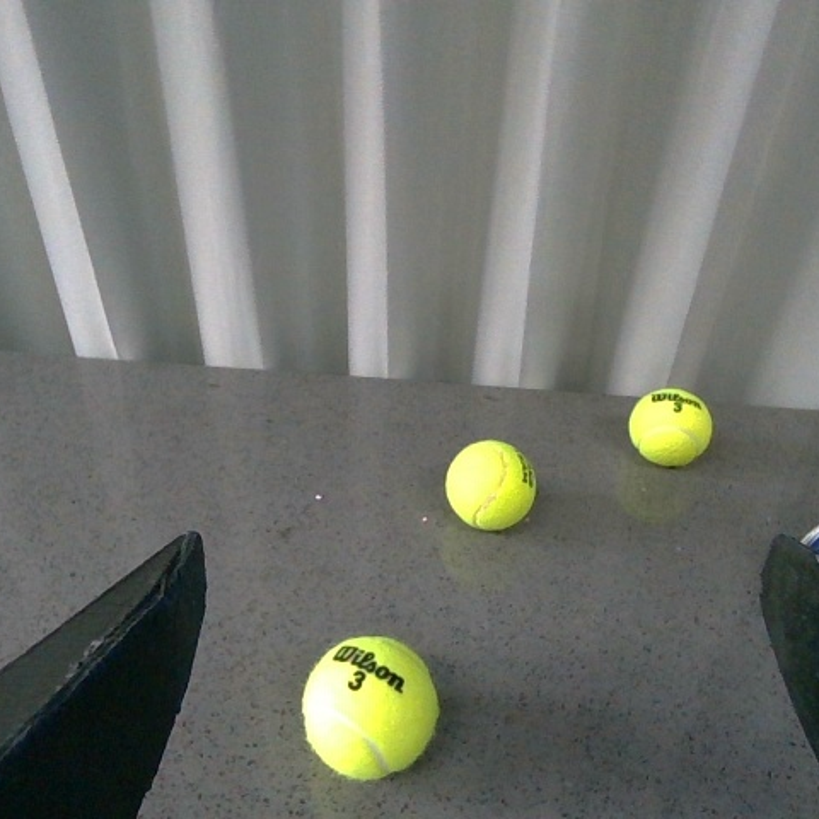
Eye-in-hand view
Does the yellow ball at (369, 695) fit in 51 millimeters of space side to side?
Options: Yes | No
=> No
